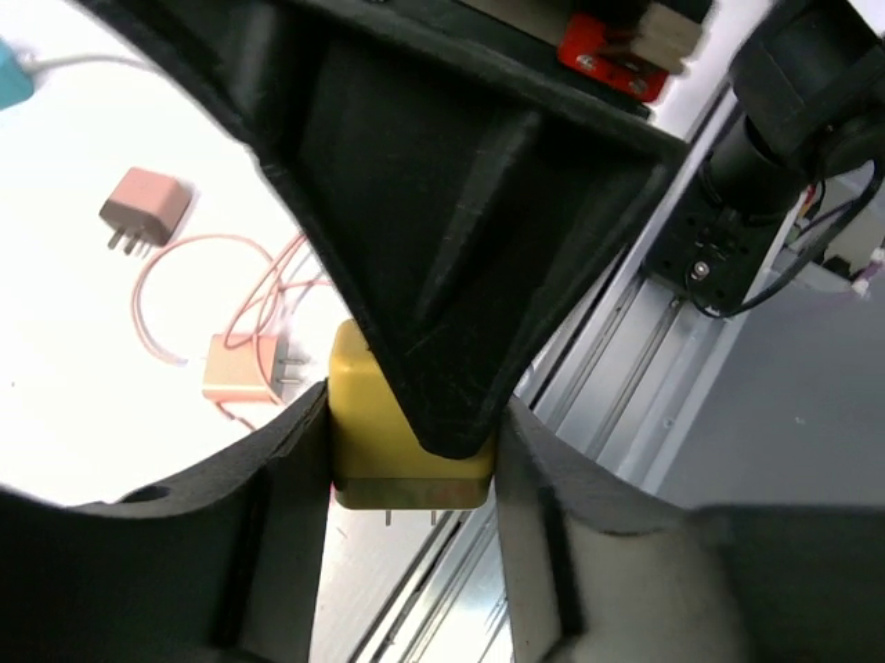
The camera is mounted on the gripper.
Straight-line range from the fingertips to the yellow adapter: 0.03 m.
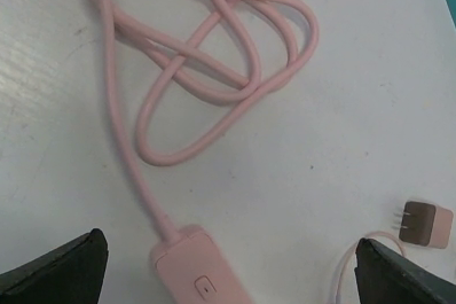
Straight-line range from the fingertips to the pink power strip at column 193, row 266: 0.17 m.
